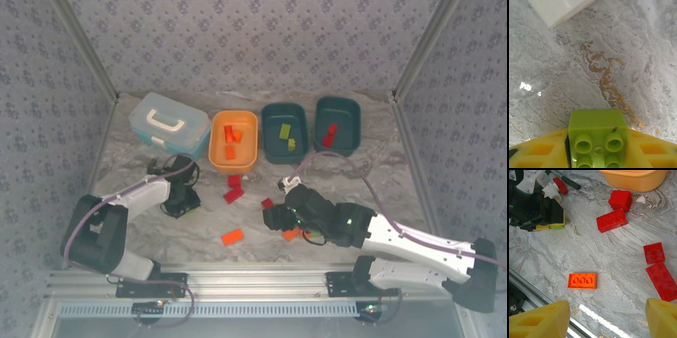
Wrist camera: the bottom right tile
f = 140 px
Distance from the claw tips to the orange rectangular brick at (582, 281) is estimated at 20.3 cm.
Getting the TCP in line with the red block at (620, 200) takes 3.0 cm right and 5.3 cm up.
In the pointing direction, the distance still to close between the jaws and the red block at (620, 200) is 23.4 cm.
The left/right displacement of the red square brick at (654, 253) relative to the tool tip is 8.4 cm right.
